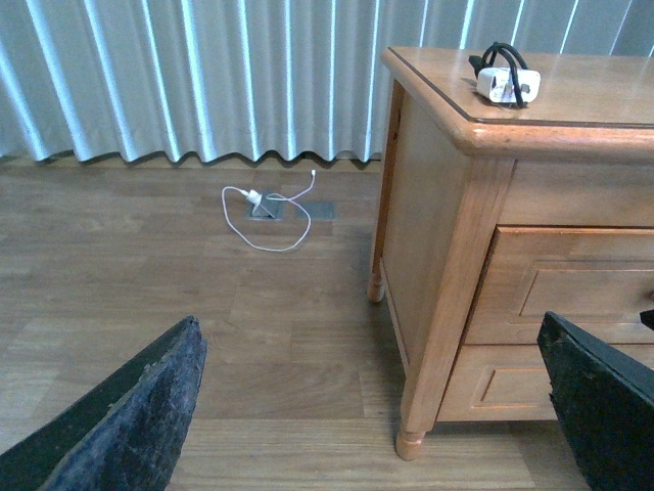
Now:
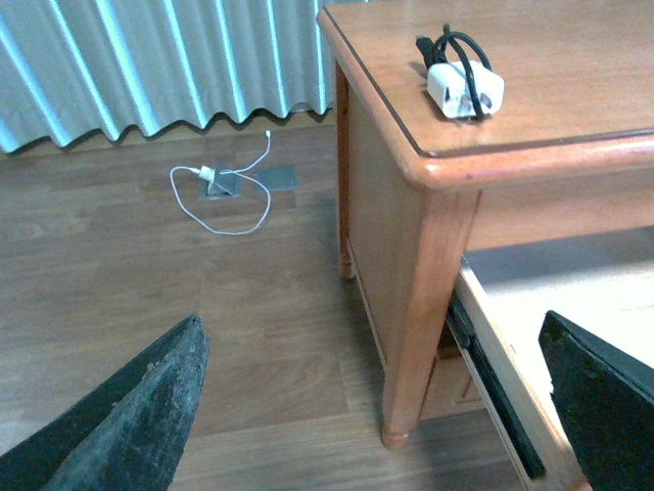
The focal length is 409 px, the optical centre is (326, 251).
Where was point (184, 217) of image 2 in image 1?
[228, 231]
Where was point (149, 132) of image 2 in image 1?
[207, 158]
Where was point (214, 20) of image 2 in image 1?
[281, 69]
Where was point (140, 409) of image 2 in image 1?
on the gripper
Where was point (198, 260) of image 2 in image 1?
[236, 268]
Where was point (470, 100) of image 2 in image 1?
[512, 88]
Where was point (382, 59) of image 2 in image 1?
[438, 74]
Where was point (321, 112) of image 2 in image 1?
[364, 159]
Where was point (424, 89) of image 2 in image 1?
[473, 90]
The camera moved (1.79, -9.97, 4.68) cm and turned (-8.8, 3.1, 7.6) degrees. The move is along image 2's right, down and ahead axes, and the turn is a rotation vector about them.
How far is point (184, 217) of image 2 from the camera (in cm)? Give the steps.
Same point in image 1: (228, 231)
Lens distortion: small
With the camera's turn undone = (228, 231) rotated by (8.8, -3.1, -7.6) degrees = (196, 182)
Parallax in y = 182 - 217 = -35 px
Pixels from centre = 182 - 251 = -69 px
Depth = (focal length × move down - pixels from centre × move ahead) / parallax = (409 × (-9.97) - (-69) × 4.68) / (-35) = (-4077.73 - (-322.92)) / (-35) = -3754.81 / (-35) = 107.3 cm
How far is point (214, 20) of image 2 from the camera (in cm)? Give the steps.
Same point in image 1: (281, 69)
Lens distortion: small
With the camera's turn undone = (281, 69) rotated by (8.8, -3.1, -7.6) degrees = (223, -4)
Parallax in y = -4 - 20 = -24 px
Pixels from centre = -4 - 251 = -255 px
Depth = (focal length × move down - pixels from centre × move ahead) / parallax = (409 × (-9.97) - (-255) × 4.68) / (-24) = (-4077.73 - (-1193.4)) / (-24) = -2884.33 / (-24) = 120.2 cm
